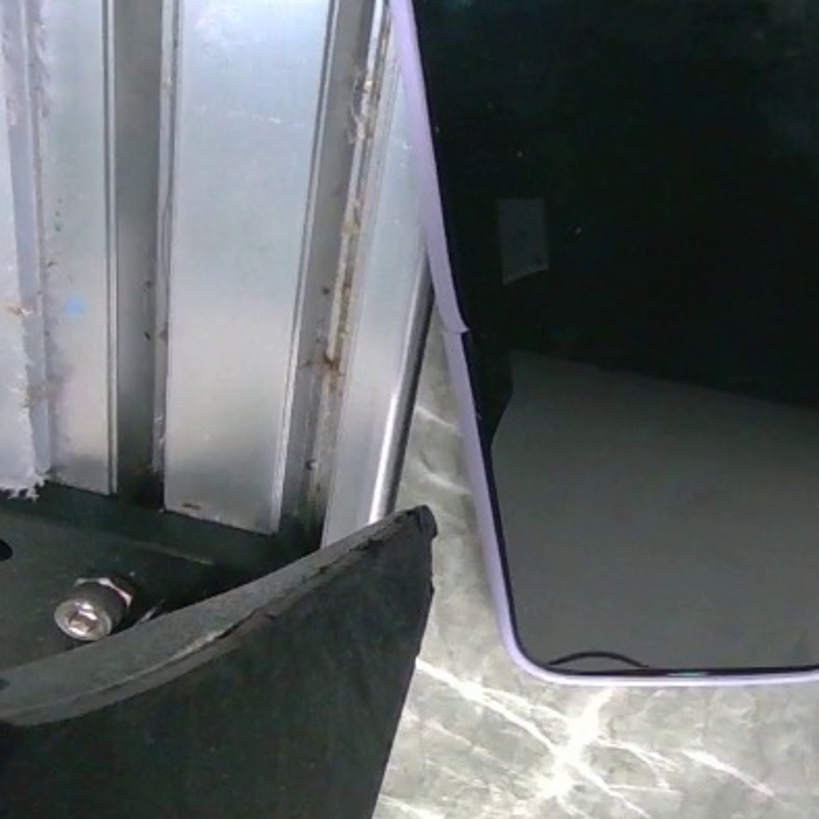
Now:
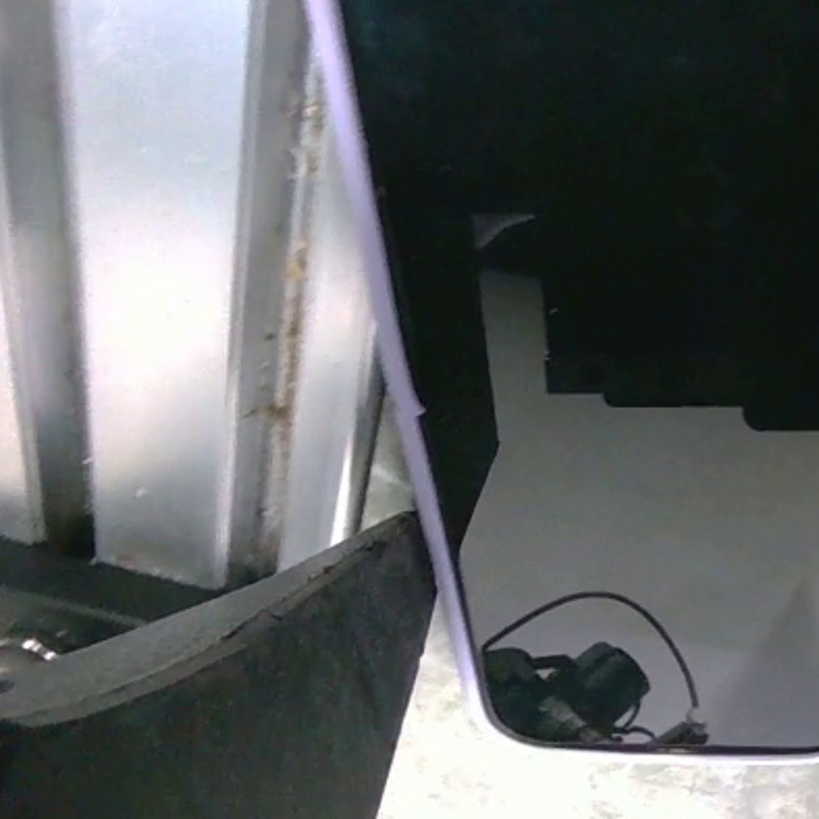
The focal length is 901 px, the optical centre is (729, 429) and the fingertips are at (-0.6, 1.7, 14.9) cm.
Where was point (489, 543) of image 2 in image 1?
[518, 463]
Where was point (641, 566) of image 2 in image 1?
[652, 483]
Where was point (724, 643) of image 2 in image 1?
[729, 557]
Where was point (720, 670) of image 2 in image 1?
[726, 586]
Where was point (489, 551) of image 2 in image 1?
[519, 472]
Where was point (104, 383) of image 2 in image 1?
[181, 342]
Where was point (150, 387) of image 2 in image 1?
[220, 345]
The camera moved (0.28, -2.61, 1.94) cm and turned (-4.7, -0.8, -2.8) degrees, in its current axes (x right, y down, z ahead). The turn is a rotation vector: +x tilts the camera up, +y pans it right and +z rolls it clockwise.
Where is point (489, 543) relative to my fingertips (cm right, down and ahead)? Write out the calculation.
Match in image 1: (518, 463)
Lens distortion: small
With the camera's turn undone = (518, 463) rotated by (4.7, 0.8, 2.8) degrees = (531, 379)
Parallax in y = 379 − 543 = -164 px
Pixels from centre = 379 − 429 = -50 px
Depth = (focal length × move down − pixels from centre × move ahead) / parallax = (901 × (-2.61) − (-50) × 1.94) / (-164) = (-2351.61 − (-97)) / (-164) = -2254.61 / (-164) = 13.7 cm
Right of the camera = (x − centre x) × depth / focal length = (489 − 729) × 13.7 / 901 = -3.6 cm
Down from the camera = (y − centre y) × depth / focal length = (543 − 429) × 13.7 / 901 = 1.7 cm
From the fingertips = (right, down, depth) − fingertips = (-3.6, 1.7, 13.7) − (-0.6, 1.7, 14.9) = (-3.0, 0.0, -1.2) cm
Between the fingers? maybe
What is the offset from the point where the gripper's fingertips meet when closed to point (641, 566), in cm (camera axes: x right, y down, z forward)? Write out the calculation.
Match in image 1: (652, 483)
Lens distortion: small
With the camera's turn undone = (652, 483) rotated by (4.7, 0.8, 2.8) degrees = (664, 406)
Parallax in y = 406 − 566 = -160 px
Pixels from centre = 406 − 429 = -23 px
Depth = (focal length × move down − pixels from centre × move ahead) / parallax = (901 × (-2.61) − (-23) × 1.94) / (-160) = (-2351.61 − (-44.62)) / (-160) = -2306.99 / (-160) = 14.4 cm
Right of the camera = (x − centre x) × depth / focal length = (641 − 729) × 14.4 / 901 = -1.4 cm
Down from the camera = (y − centre y) × depth / focal length = (566 − 429) × 14.4 / 901 = 2.2 cm
From the fingertips = (right, down, depth) − fingertips = (-1.4, 2.2, 14.4) − (-0.6, 1.7, 14.9) = (-0.8, 0.5, -0.5) cm
Between the fingers? yes
